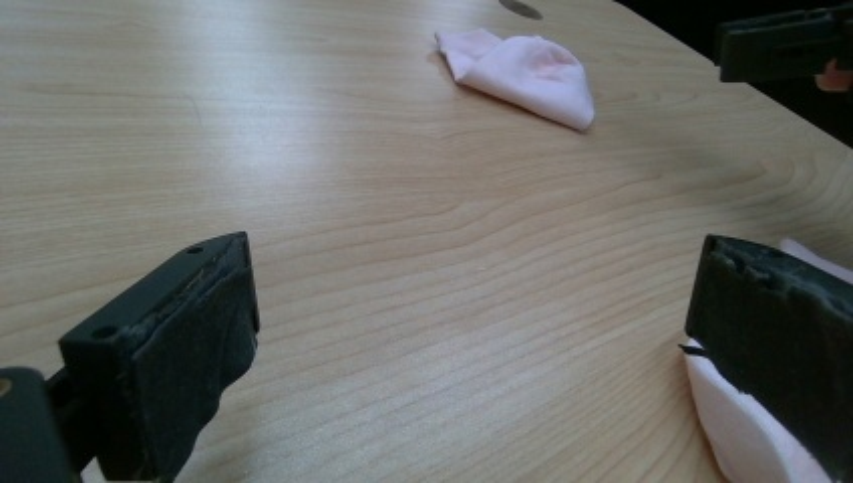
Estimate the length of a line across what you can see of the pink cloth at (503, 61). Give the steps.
Physical span ≈ 11.3 cm
Opposite edges: (436, 35), (589, 96)
Span in the image = √((589 − 436)² + (96 − 35)²) = 165 px
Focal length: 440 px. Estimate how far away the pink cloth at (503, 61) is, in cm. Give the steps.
Distance = focal length × physical span / span in the image = 440 × 11.3 / 165 = 30.1 cm
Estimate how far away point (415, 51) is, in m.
0.296
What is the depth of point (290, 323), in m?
0.131
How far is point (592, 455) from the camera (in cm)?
13.0
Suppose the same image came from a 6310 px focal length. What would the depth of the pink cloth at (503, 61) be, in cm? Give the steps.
Distance = focal length × physical span / span in the image = 6310 × 11.3 / 165 = 432.1 cm
